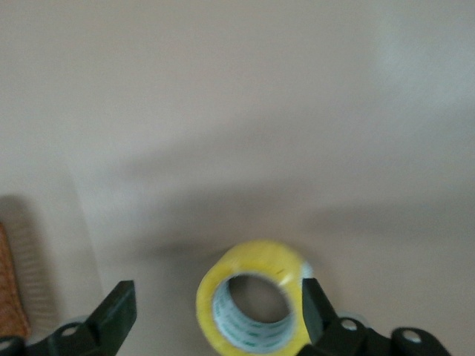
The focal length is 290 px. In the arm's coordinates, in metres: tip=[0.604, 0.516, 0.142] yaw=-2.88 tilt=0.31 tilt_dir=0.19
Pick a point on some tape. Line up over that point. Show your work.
Tape: pixel (233, 334)
Where the gripper would land: (268, 224)
Gap right in the picture ≈ -0.031 m
Gap up in the picture ≈ -0.110 m
Picture right, in the arm's axes = (cos(yaw), sin(yaw)) = (cos(-2.88), sin(-2.88)) = (-0.966, -0.259)
Picture up, in the arm's axes = (-sin(yaw), cos(yaw)) = (0.259, -0.966)
Move = gap right * picture right + gap up * picture up = -0.031 * (-0.966, -0.259) + (-0.110) * (0.259, -0.966) = (0.001, 0.114) m
New position = tip + move = (0.604, 0.516) + (0.001, 0.114) = (0.605, 0.630) m
Length of the move = sqrt(0.001^2 + 0.114^2) = 0.114 m
Lined up before moving (within 0.02 m)? 0.114 >= 0.02, so no
